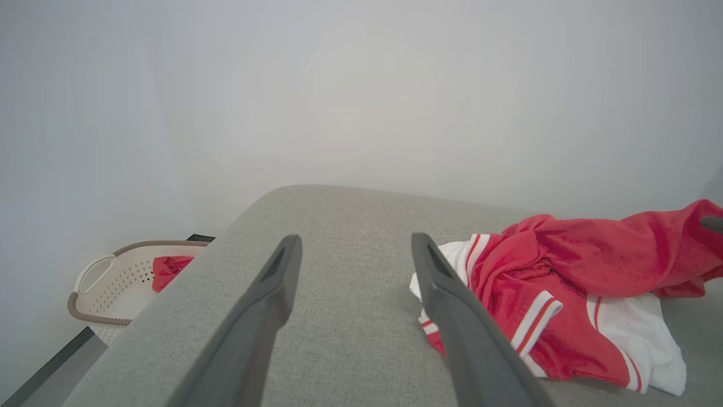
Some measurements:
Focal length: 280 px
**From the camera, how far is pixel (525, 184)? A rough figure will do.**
about 66 centimeters

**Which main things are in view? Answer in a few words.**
Red and white clothing, a laundry basket, a grey surface, a wall, gripper fingers

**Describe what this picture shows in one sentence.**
A gripper's two dark fingers extend over a grey surface where a crumpled red and white garment lies on the right, with a light-coloured basket holding something red on the left.

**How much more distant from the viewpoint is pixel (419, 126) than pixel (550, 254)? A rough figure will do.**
about 36 centimeters

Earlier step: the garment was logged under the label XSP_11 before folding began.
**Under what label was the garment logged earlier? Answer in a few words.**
XSP_11

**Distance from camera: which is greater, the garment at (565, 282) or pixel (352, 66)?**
pixel (352, 66)

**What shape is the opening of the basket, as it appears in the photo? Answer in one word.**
Oval

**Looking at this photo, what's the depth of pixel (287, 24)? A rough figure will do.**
about 57 centimeters

